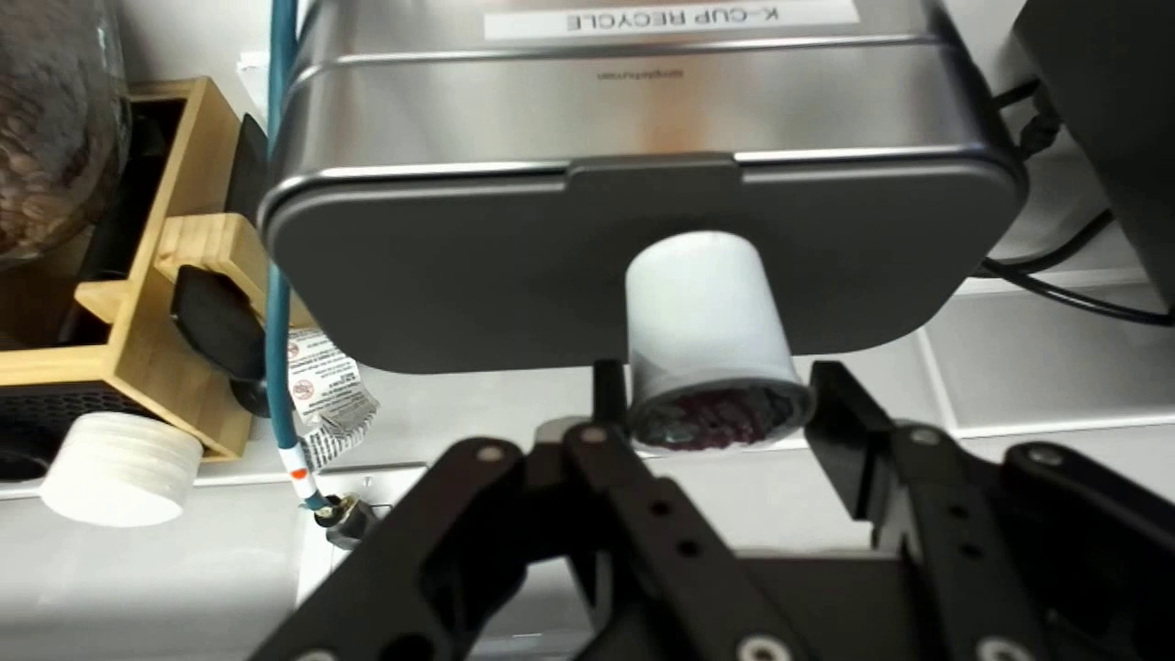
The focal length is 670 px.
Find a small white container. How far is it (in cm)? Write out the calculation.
Pixel: (703, 308)
Edges: (718, 231), (721, 449)
Apparent size = √((721 - 718)² + (449 - 231)²) = 218 px
Real size ≈ 5.6 cm
Depth = focal length · real size / apparent size = 670 · 5.6 / 218 = 17.2 cm
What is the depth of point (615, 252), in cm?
21.5
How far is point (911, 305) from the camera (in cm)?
25.3
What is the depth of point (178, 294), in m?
0.316
